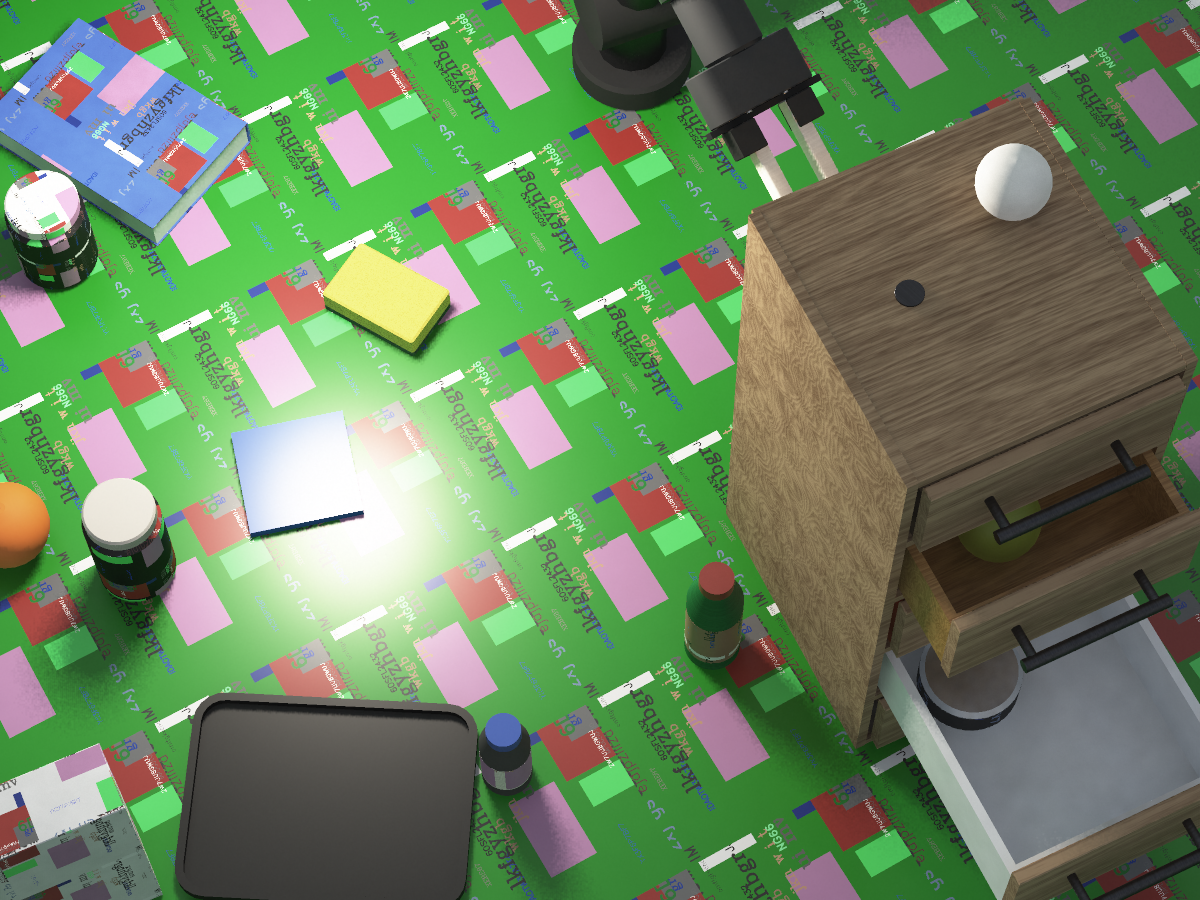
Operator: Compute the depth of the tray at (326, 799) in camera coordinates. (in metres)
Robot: 2.58
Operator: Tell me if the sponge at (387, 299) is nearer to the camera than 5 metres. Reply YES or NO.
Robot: YES
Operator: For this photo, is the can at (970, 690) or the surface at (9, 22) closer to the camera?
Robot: can at (970, 690)
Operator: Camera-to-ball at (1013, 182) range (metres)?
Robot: 2.18
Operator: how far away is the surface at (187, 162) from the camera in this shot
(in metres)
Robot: 2.83
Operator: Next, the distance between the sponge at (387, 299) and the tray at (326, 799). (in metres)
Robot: 0.48
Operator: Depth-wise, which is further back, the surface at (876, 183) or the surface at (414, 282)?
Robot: surface at (414, 282)
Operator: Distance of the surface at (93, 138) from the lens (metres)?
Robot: 2.84
